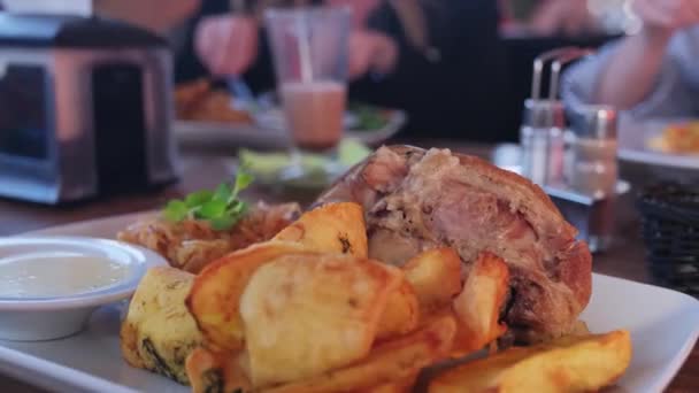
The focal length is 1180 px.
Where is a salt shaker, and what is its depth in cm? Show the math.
Pixel: (596, 168)
Edge pixels: (591, 106), (601, 249)
Span in pixels = sqrt((601 - 591)^2 + (249 - 106)^2) = 143 px
Real span ≈ 10.7 cm
Depth = focal length * real span / span in pixels = 1180 * 10.7 / 143 = 88.3 cm
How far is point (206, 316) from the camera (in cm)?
54.6
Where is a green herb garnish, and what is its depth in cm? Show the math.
Pixel: (213, 205)
Edge pixels: (164, 217), (252, 182)
Span in pixels = sqrt((252 - 164)^2 + (217 - 182)^2) = 95 px
Real span ≈ 6.3 cm
Depth = focal length * real span / span in pixels = 1180 * 6.3 / 95 = 78.3 cm
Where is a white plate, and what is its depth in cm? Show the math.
Pixel: (270, 133)
Edge pixels: (176, 133), (401, 126)
Span in pixels = sqrt((401 - 176)^2 + (133 - 126)^2) = 225 px
Real span ≈ 25.3 cm
Depth = focal length * real span / span in pixels = 1180 * 25.3 / 225 = 132.7 cm
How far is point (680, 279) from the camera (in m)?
0.73
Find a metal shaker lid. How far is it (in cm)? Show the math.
Pixel: (594, 122)
Edge pixels: (570, 120), (615, 123)
Span in pixels = sqrt((615 - 570)^2 + (123 - 120)^2) = 45 px
Real span ≈ 3.4 cm
Depth = focal length * real span / span in pixels = 1180 * 3.4 / 45 = 89.2 cm
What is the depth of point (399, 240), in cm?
62.9
